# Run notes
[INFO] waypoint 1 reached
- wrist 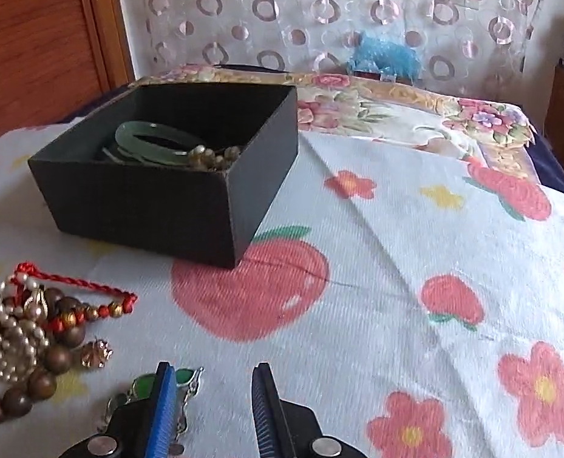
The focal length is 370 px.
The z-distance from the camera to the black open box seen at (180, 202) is 7 inches.
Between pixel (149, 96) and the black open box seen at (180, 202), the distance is 6 inches.
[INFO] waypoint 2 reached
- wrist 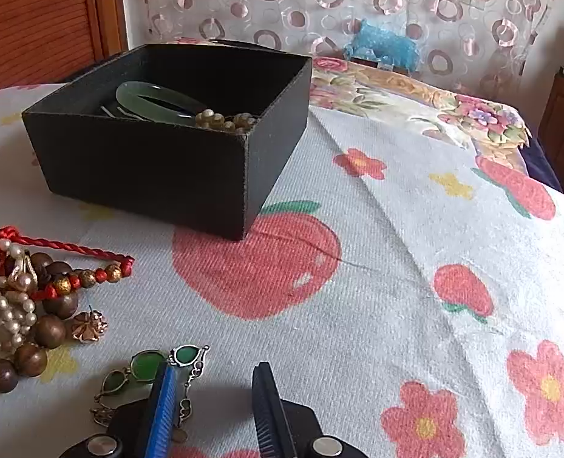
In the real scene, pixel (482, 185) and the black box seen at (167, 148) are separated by 9 inches, point to point.
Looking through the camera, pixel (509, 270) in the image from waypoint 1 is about 7 inches away.
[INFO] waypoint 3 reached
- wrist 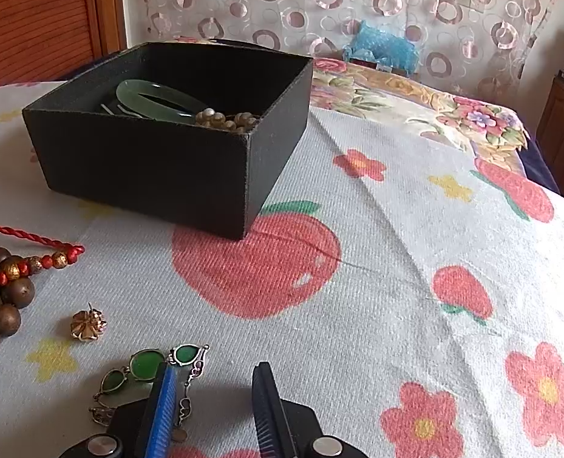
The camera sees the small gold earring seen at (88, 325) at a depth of 5 inches.
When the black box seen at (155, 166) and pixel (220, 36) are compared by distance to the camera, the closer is the black box seen at (155, 166).
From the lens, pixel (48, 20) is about 35 inches away.
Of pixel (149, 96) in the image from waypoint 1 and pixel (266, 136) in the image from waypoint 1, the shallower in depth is pixel (266, 136) in the image from waypoint 1.
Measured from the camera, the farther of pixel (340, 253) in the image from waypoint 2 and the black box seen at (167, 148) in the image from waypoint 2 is pixel (340, 253) in the image from waypoint 2.
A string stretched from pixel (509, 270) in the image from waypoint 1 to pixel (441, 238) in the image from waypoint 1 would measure 2 inches.
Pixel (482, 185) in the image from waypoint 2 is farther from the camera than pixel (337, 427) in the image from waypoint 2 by 5 inches.
